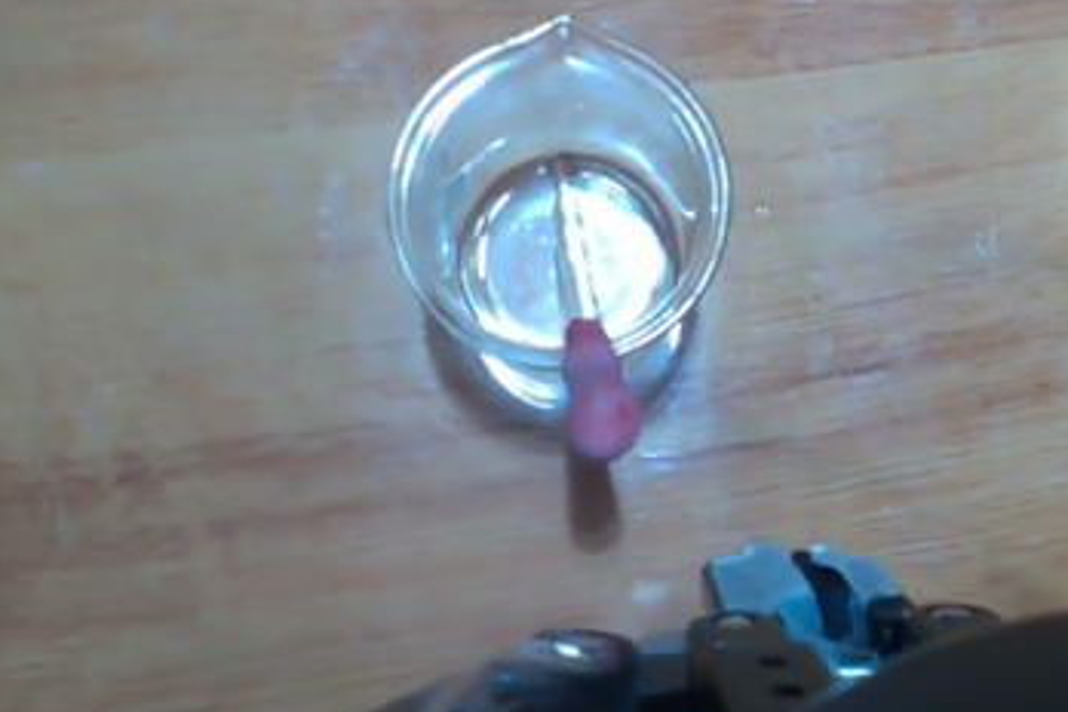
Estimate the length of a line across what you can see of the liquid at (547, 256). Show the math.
True span ≈ 5.9 cm
Endpoints: (458, 278), (670, 227)
Apparent span = sqrt((670 - 458)^2 + (278 - 227)^2) = 218 px
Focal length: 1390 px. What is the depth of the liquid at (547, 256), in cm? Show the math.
Depth = focal length * true span / apparent span = 1390 * 5.9 / 218 = 37.6 cm
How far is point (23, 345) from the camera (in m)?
0.376
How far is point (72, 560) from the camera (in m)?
0.367
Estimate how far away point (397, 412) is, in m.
0.371
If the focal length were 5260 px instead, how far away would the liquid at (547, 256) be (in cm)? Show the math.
Depth = focal length * true span / apparent span = 5260 * 5.9 / 218 = 142.4 cm
